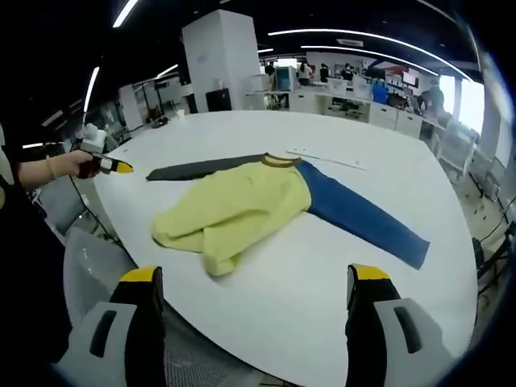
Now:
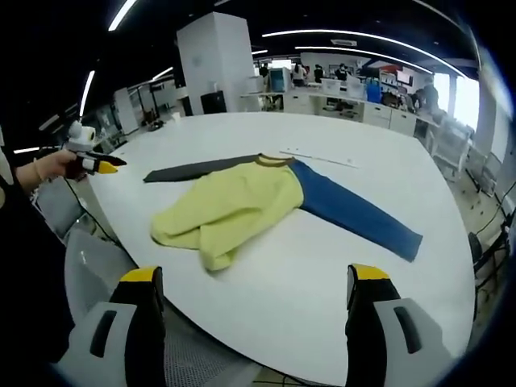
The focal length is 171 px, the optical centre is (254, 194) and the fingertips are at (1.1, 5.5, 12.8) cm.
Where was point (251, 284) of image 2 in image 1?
[255, 289]
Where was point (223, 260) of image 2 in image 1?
[227, 265]
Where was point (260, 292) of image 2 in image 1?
[265, 298]
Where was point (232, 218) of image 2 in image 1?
[237, 221]
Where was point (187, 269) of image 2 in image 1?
[189, 272]
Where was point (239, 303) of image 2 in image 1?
[242, 309]
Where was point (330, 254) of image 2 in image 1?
[336, 258]
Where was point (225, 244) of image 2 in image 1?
[229, 248]
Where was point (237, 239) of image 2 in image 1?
[242, 242]
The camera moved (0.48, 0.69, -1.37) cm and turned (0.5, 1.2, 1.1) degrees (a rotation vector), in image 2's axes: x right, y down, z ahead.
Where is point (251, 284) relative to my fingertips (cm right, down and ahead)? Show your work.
Match in image 1: (255, 289)
Lens distortion: too large to triangulate
Depth ≈ 26.0 cm
Right of the camera ≈ -0.6 cm
Down from the camera ≈ 15.1 cm
From the fingertips = (right, down, depth) − fingertips = (-0.6, 15.1, 26.0) − (1.1, 5.5, 12.8) = (-1.7, 9.6, 13.2) cm
Would closing now pinch that exact spot? no
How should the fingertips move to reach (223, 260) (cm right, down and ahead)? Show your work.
Match in image 1: (227, 265)
Lens distortion: small
Without the rotation = (227, 265) rotated by (-0.5, -1.2, -1.1) degrees = (225, 268)
Shift in y = 268 − 260 = 8 px, too small to triangulate
Depth ≈ 28.3 cm
Right of the camera ≈ -5.4 cm
Down from the camera ≈ 11.6 cm
From the fingertips = (right, down, depth) − fingertips = (-5.4, 11.6, 28.3) − (1.1, 5.5, 12.8) = (-6.5, 6.1, 15.5) cm
Would closing now pinch that exact spot? no
